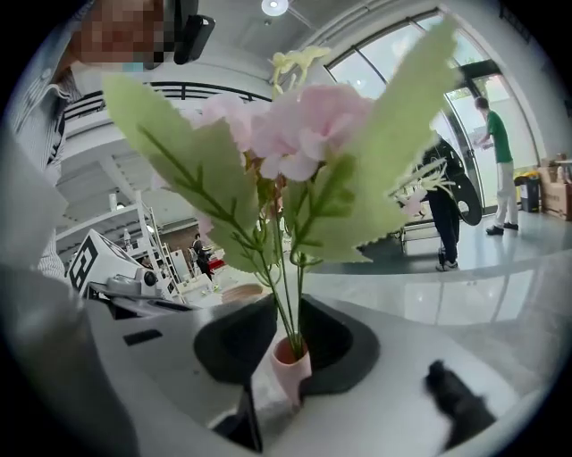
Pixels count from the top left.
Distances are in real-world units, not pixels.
**Question:** Can you estimate how far the spot at [195, 286] is from the spot at [399, 248]? Tell me briefly.
**Answer:** Just about 324.4 centimeters.

**Question:** Please report the distance between the lens and the spot at [383, 260]. Tell me briefly.
**Answer:** Roughly 171.3 centimeters from the viewpoint.

**Question:** How far into the scene is the spot at [383, 281], counting from the camera? Tell me briefly.
**Answer:** 30.5 centimeters, roughly.

**Question:** which one is more distant the spot at [339, 288] or the spot at [195, 286]
Tell me briefly.
**Answer:** The spot at [195, 286], I'd say.

